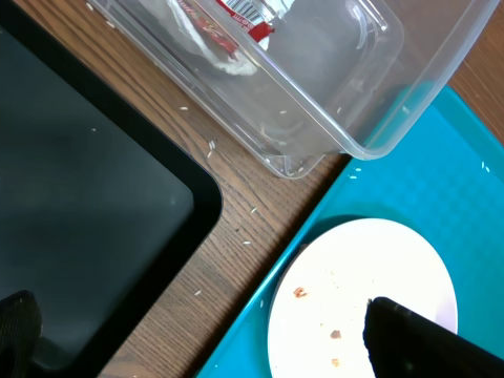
If the image were mistakenly rotated 180 degrees, which side of centre would the black tray located at <38, 195> land on, right or left? right
Which side of centre would the white plate located at <372, 260> appear on in a copy of this photo wrongly mirrored left-to-right once, right or left? left
